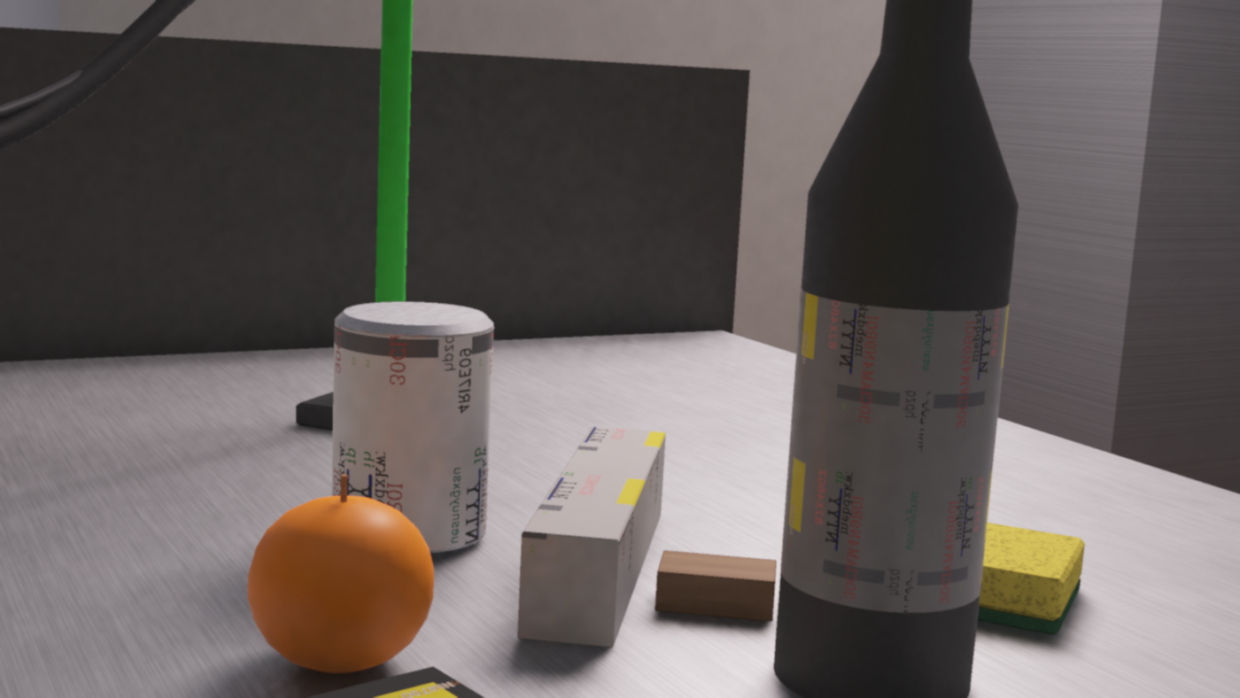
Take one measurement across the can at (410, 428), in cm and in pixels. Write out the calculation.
Real span ≈ 7.2 cm
Edge pixels: (333, 426), (489, 432)
Apparent span = sqrt((489 - 333)^2 + (432 - 426)^2) = 156 px
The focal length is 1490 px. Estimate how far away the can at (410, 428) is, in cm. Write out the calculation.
Distance = focal length * real span / apparent span = 1490 * 7.2 / 156 = 68.8 cm
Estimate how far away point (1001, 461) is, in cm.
93.1
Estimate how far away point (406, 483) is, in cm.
67.8
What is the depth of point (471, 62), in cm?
120.4
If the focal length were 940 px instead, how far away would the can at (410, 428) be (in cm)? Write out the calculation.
Distance = focal length * real span / apparent span = 940 * 7.2 / 156 = 43.4 cm
